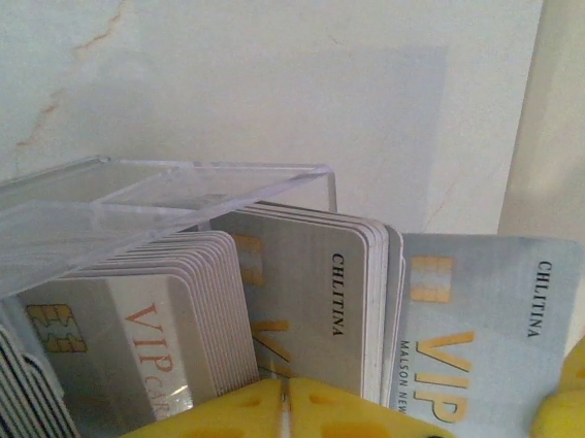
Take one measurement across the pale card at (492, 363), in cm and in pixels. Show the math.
Actual span ≈ 4.1 cm
Endpoints: (385, 356), (561, 368)
Span in pixels = √((561 − 385)² + (368 − 356)²) = 176 px
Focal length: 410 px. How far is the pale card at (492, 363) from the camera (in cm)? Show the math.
Depth = focal length × actual span / span in pixels = 410 × 4.1 / 176 = 9.6 cm
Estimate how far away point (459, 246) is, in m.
0.086
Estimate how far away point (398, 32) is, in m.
0.218
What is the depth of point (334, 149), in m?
0.200
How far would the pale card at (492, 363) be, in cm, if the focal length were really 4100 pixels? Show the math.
Depth = focal length × actual span / span in pixels = 4100 × 4.1 / 176 = 95.5 cm
